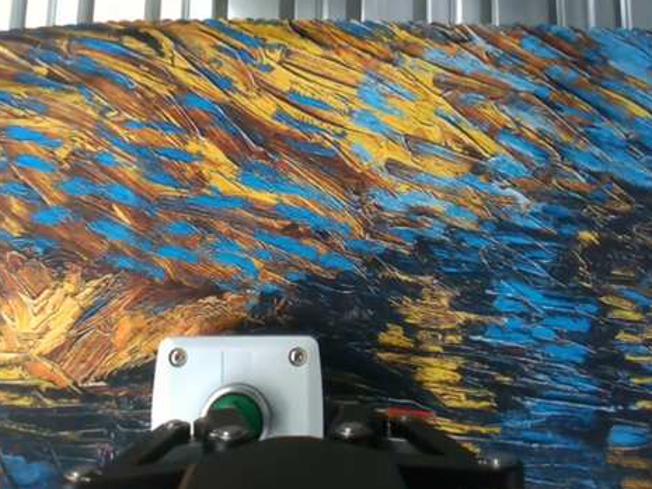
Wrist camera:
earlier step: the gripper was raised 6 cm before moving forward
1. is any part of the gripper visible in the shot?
yes, dark parts of the gripper show along the bottom edge.
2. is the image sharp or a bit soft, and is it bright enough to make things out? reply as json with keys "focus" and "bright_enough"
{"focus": "a bit soft", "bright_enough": true}
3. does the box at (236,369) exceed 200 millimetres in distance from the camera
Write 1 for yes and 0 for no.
1
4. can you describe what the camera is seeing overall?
the view is mostly a surface covered in thick, painterly strokes of blue, yellow, orange and black, with a ribbed grey strip along the top. near the bottom there's a pale box with two screws and a round green button, partly hidden behind the dark gripper.
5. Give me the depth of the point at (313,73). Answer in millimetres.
371 millimetres
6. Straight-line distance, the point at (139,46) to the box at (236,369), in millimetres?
203 millimetres
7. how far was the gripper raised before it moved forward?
6 cm
